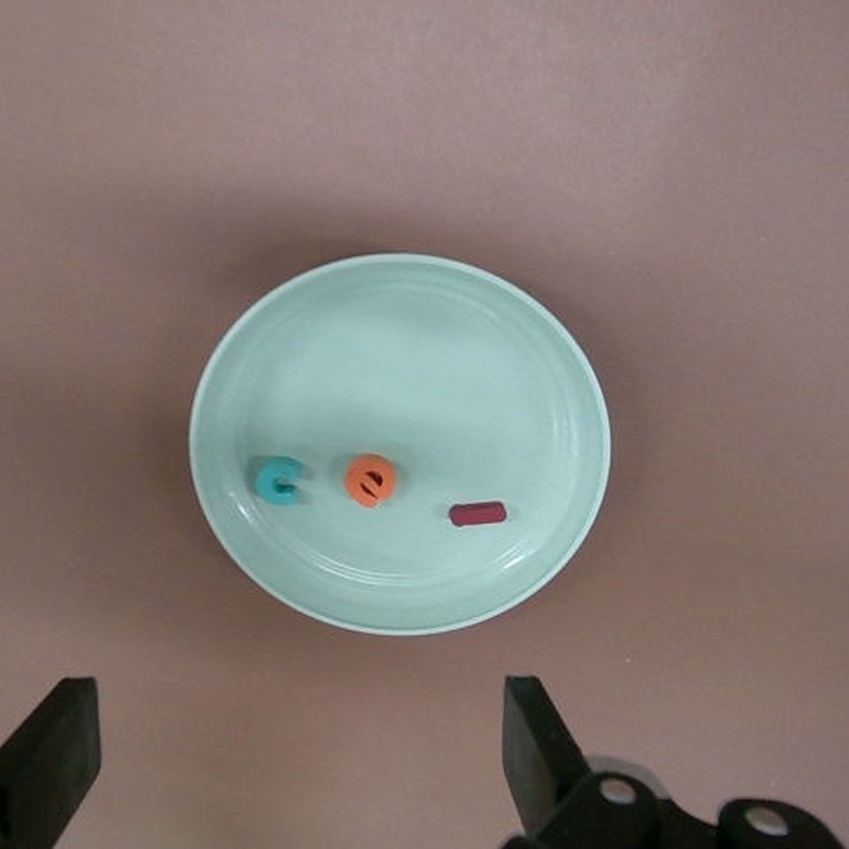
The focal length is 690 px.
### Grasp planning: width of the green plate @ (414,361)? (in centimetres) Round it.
Around 20 cm.

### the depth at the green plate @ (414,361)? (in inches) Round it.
Around 13 in.

